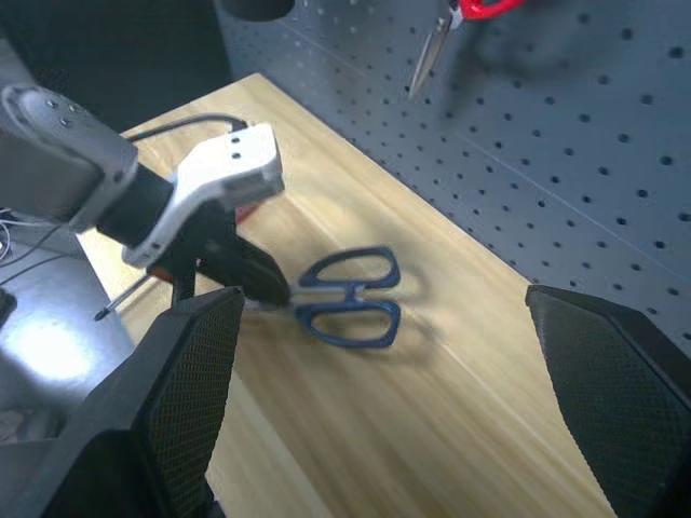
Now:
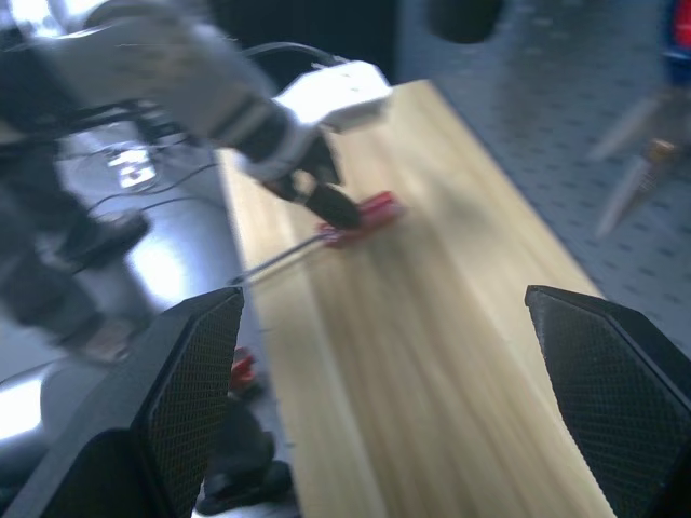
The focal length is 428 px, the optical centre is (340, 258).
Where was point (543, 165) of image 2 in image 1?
[375, 123]
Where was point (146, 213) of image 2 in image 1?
[6, 287]
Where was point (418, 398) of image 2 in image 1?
[318, 368]
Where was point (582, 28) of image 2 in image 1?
out of view
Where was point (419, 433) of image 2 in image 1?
[327, 399]
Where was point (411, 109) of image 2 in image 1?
[249, 102]
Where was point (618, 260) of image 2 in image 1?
[456, 189]
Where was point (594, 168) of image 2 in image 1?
[413, 113]
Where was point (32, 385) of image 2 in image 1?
out of view
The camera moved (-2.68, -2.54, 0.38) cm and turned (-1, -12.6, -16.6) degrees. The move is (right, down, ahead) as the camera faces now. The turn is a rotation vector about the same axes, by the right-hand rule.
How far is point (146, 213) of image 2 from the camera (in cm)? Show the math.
In image 1: (6, 287)
Lens distortion: small
Corrected for the turn = (6, 287) rotated by (1, 12.6, 16.6) degrees = (142, 204)
Shift in y = 204 - 213 = -9 px, too small to triangulate
Depth ~ 137.2 cm
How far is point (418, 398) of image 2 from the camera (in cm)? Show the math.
In image 1: (318, 368)
Lens distortion: small
Corrected for the turn = (318, 368) rotated by (1, 12.6, 16.6) degrees = (382, 363)
Shift in x = 382 - 418 = -36 px
Pixels from centre = 382 - 340 = 42 px
Depth = (focal length * move right - pixels from centre * move ahead) / shift = (428 * (-2.68) - 42 * 0.38) / (-36) = (-1147.04 - 15.96) / (-36) = -1163 / (-36) = 32.3 cm
